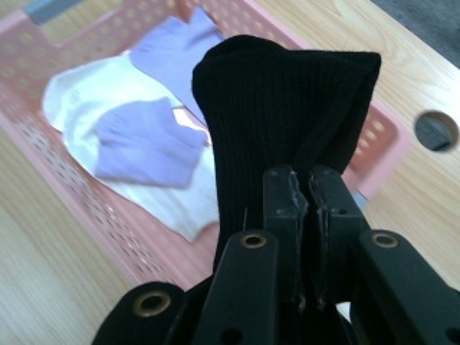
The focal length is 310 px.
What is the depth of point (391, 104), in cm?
33.7
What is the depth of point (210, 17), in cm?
32.3
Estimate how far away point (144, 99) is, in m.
0.31
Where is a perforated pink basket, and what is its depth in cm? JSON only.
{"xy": [15, 59], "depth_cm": 26.4}
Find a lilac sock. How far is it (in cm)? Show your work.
Location: (150, 150)
Endpoints: (99, 135), (201, 146)
Span in the image = √((201 − 99)² + (146 − 135)²) = 103 px
True span ≈ 9.2 cm
Depth = focal length × true span ÷ span in the image = 310 × 9.2 ÷ 103 = 27.7 cm
